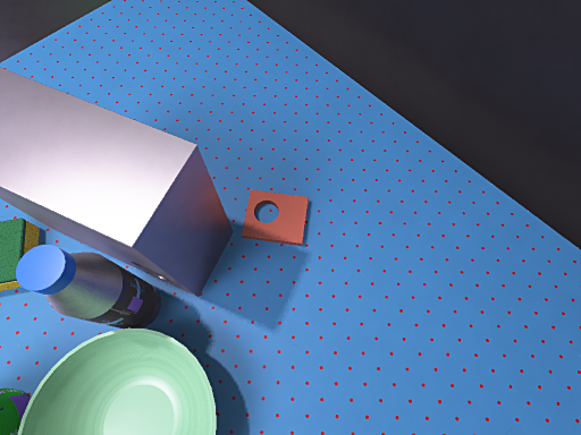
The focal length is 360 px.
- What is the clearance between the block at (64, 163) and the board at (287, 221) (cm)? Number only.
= 1
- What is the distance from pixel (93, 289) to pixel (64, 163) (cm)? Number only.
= 9
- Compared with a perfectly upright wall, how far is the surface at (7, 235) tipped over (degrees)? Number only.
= 90
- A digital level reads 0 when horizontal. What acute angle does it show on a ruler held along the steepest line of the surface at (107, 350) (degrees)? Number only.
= 59
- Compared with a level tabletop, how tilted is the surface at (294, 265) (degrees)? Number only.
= 0
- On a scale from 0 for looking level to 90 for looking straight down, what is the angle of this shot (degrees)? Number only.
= 67
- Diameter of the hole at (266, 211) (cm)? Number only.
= 3
